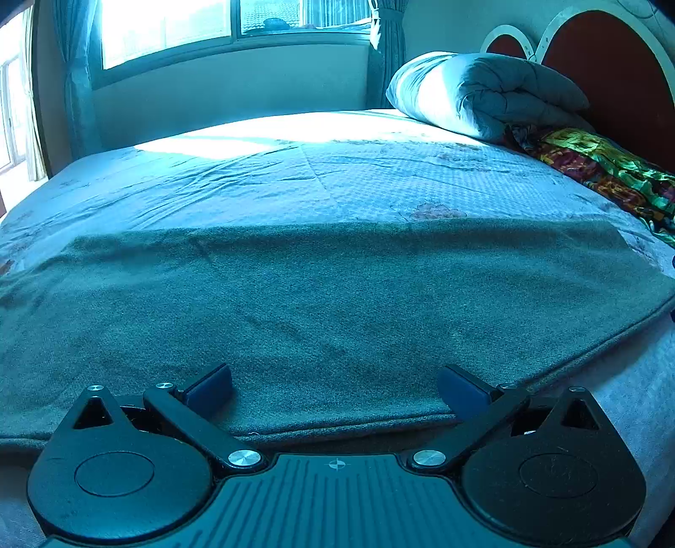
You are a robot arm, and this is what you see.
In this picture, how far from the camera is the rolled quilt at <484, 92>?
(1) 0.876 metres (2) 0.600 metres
(2) 0.600 metres
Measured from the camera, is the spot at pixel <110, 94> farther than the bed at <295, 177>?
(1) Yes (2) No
(1) Yes
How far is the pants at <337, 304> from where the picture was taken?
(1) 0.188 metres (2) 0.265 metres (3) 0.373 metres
(1) 0.188 metres
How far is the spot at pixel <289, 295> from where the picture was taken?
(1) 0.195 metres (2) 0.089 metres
(1) 0.195 metres
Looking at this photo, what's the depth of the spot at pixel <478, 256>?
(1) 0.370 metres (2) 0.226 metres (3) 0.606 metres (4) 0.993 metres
(2) 0.226 metres
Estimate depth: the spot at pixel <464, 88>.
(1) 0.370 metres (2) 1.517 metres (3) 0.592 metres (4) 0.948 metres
(3) 0.592 metres
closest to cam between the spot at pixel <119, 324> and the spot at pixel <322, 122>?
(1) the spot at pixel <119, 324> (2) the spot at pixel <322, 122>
(1) the spot at pixel <119, 324>
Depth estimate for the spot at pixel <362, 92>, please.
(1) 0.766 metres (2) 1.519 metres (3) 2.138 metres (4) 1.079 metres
(2) 1.519 metres
